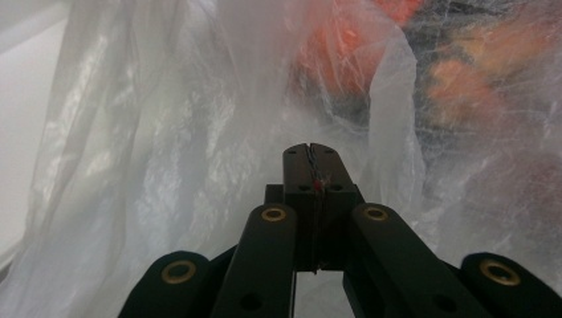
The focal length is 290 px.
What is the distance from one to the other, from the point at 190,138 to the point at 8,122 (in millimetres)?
125

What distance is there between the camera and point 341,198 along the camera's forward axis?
0.080m

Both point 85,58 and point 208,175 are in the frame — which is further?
point 85,58

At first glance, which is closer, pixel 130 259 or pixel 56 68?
pixel 130 259

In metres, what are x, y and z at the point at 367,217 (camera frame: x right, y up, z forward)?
(0.022, -0.015, 0.073)

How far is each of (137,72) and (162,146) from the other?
71 mm

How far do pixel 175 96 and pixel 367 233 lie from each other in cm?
18.5

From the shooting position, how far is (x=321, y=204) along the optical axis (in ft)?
0.269

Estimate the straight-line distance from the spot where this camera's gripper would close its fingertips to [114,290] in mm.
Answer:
124

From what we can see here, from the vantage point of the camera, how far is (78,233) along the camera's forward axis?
0.168m

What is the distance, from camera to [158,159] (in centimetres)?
18.9

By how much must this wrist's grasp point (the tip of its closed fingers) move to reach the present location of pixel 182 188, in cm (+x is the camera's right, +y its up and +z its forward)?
(-7.2, -1.1, 6.8)

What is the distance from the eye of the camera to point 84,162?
18.6 cm

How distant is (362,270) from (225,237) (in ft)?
0.362

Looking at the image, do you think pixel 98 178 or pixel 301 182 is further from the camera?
pixel 98 178

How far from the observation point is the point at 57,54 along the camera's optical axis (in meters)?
0.225

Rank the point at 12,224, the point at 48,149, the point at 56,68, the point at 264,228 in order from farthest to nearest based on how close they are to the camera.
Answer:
the point at 56,68, the point at 48,149, the point at 12,224, the point at 264,228

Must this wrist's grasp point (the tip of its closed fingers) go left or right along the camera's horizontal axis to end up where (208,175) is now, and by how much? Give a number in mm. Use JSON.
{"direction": "left", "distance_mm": 56}

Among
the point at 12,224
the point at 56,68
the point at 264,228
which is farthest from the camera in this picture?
the point at 56,68

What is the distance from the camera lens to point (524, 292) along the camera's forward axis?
5.2cm

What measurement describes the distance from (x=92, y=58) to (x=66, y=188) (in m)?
0.109

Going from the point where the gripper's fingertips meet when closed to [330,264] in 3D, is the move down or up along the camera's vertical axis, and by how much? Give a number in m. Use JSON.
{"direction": "down", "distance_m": 0.023}

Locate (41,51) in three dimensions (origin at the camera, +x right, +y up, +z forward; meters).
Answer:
(-0.191, 0.087, 0.228)

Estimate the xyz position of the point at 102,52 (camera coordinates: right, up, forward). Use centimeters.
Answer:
(-14.2, 8.6, 22.8)

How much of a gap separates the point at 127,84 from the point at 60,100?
47 mm

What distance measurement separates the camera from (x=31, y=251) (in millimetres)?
159

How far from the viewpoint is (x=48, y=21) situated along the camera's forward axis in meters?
0.242
